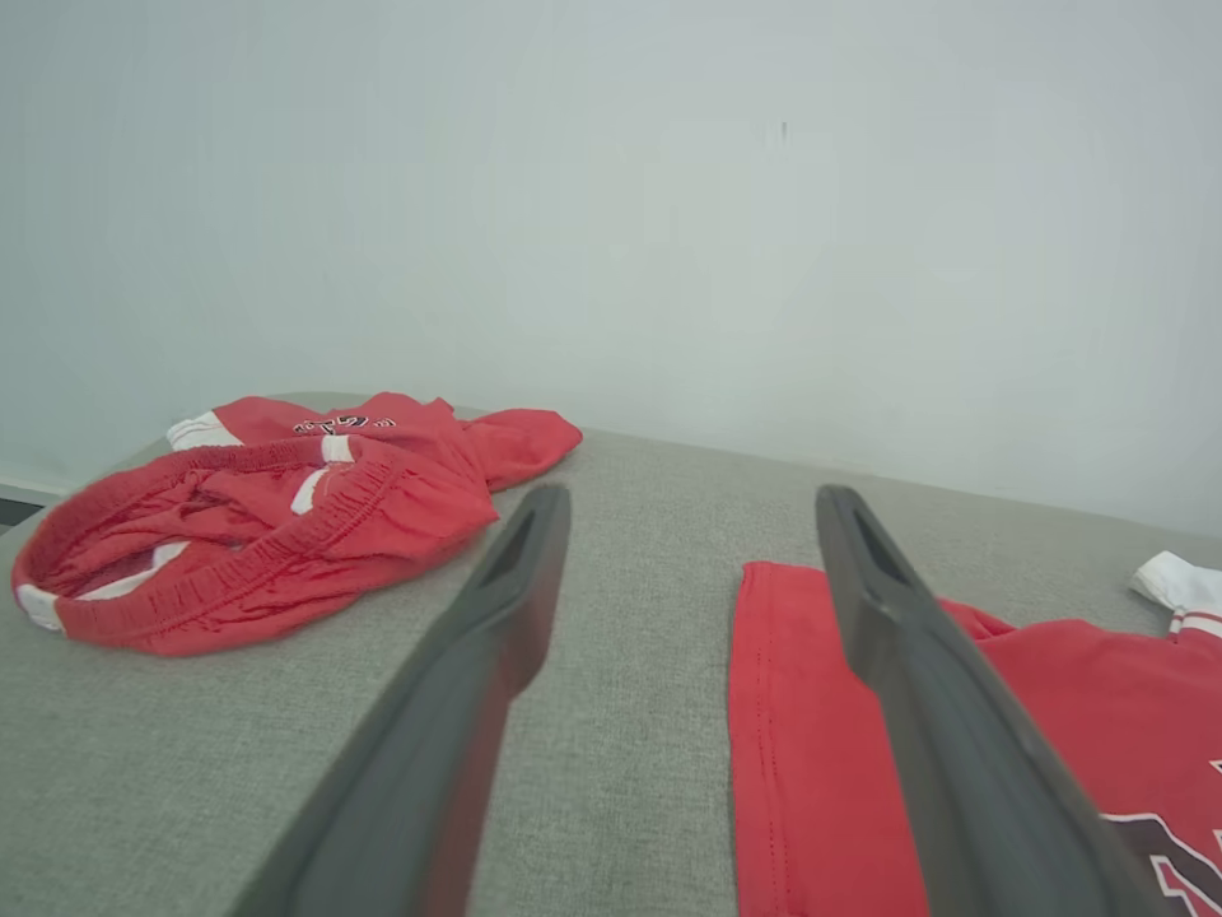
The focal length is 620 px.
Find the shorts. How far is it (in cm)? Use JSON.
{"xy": [264, 522], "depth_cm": 28.1}
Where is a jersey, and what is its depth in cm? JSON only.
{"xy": [1129, 713], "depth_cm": 28.6}
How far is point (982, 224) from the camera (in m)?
0.59
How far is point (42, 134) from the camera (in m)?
0.56
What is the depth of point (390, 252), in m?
0.60
